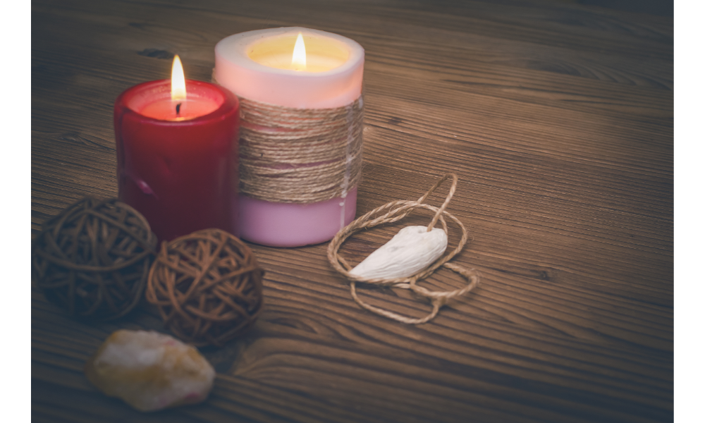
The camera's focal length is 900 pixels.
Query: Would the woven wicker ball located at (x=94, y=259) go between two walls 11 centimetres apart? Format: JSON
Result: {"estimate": true}
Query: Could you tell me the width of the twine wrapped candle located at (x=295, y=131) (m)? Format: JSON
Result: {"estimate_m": 0.059}
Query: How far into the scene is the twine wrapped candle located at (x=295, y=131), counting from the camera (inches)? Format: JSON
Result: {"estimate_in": 16.8}
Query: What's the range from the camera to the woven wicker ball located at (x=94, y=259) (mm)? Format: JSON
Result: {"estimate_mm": 372}
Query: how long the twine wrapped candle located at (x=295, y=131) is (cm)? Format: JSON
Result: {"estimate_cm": 10.5}
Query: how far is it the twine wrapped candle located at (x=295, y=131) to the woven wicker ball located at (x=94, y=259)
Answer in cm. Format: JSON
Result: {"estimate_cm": 11.3}
